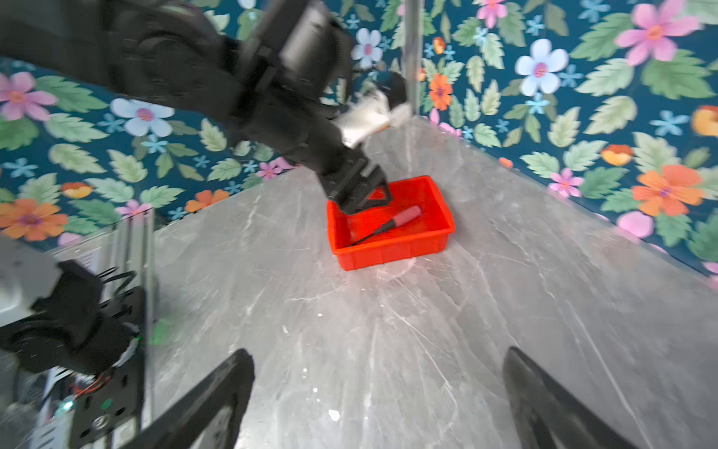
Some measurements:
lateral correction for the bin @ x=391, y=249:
Right.
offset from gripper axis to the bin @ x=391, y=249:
3.8 centimeters right, 13.4 centimeters down.
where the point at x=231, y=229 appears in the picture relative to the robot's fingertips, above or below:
Above.
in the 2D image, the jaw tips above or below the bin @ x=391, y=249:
Below.
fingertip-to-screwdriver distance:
38.2 centimeters.
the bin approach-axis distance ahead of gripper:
28.4 centimeters.
